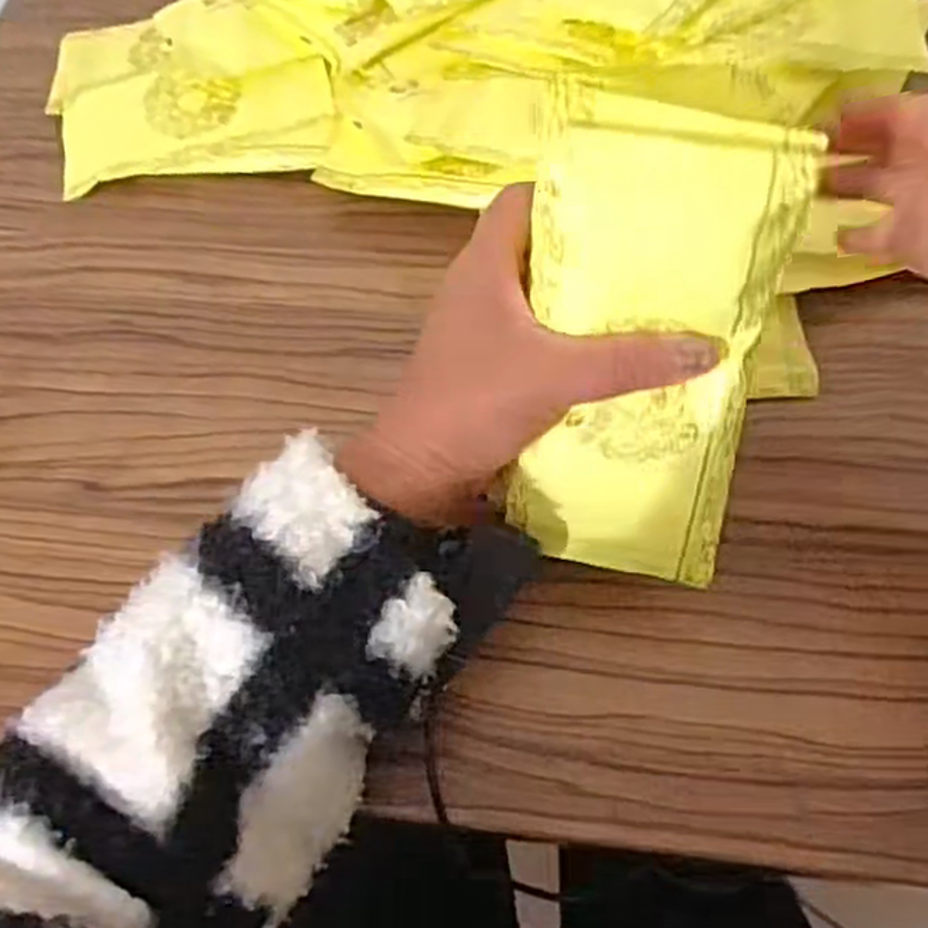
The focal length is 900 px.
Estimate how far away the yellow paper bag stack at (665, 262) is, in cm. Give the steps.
Opposite edges: (688, 109), (594, 567)
Physical size ≈ 17.3 cm
Apparent size = √((688 - 594)² + (567 - 109)²) = 468 px
Depth = focal length · physical size / apparent size = 900 · 17.3 / 468 = 33.3 cm
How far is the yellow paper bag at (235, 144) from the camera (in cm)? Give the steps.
Opposite edges: (61, 142), (332, 108)
Physical size ≈ 16.9 cm
Apparent size = √((332 - 61)² + (142 - 108)²) = 273 px
Depth = focal length · physical size / apparent size = 900 · 16.9 / 273 = 55.7 cm
